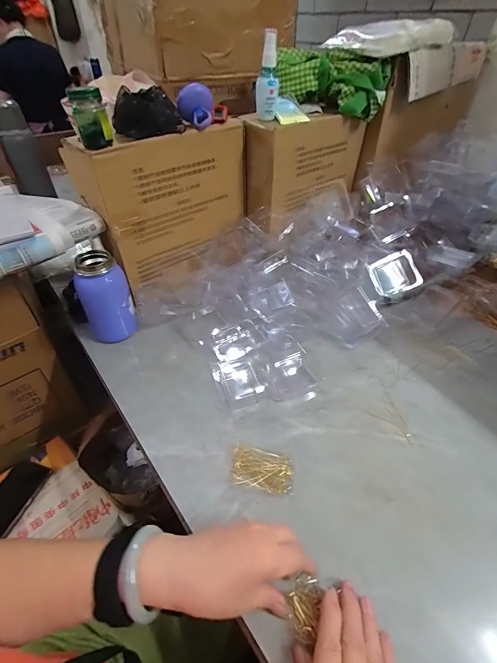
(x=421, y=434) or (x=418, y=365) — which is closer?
(x=421, y=434)

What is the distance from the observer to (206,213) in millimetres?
634

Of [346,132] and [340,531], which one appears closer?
[340,531]

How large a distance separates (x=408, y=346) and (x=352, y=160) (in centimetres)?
46.2

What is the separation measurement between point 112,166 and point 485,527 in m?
0.66

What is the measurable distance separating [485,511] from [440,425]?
0.11m

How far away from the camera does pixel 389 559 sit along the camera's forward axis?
1.103ft

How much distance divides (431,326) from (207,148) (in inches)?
20.03

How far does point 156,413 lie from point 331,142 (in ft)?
2.02

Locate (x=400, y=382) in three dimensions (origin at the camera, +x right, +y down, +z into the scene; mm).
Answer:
(235, 79, 506)

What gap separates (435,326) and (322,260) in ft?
0.80

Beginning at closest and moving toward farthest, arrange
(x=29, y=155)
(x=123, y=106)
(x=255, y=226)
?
(x=123, y=106)
(x=255, y=226)
(x=29, y=155)

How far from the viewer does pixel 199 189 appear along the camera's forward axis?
1.960 feet

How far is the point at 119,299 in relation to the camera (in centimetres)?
51.8

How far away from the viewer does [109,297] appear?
0.51m

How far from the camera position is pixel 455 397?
488 mm

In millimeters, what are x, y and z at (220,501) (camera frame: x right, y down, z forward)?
(-32, 194, 372)

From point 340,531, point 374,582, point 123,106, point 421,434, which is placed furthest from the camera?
point 123,106

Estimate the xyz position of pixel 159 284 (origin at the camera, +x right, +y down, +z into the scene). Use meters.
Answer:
(-0.171, -0.090, 0.624)

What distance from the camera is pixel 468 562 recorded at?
33.0 centimetres

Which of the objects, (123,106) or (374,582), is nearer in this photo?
(374,582)

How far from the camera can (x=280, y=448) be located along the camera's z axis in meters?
0.42

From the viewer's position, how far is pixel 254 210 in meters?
0.65
